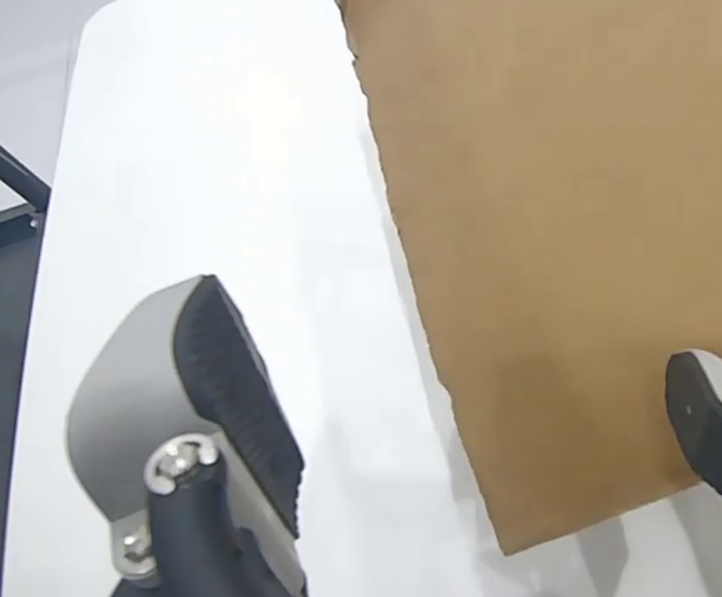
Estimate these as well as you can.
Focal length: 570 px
### Along the viewing direction, how far away is the point at <126, 65>?
41.6 centimeters

### Give me the range from the camera to the point at <713, 377>.
9.1 centimeters

### Distance between the point at <561, 200> and the point at <354, 364> please
15.1 centimeters

### What distance separates the point at <633, 83> from the camera?
13.3 centimeters

### Could you tell me how far apart the point at <713, 377> and the point at <171, 132> really are?
35.4 centimeters

### Does the point at <597, 596> lie beyond 28 centimeters of the camera? True or false?
False

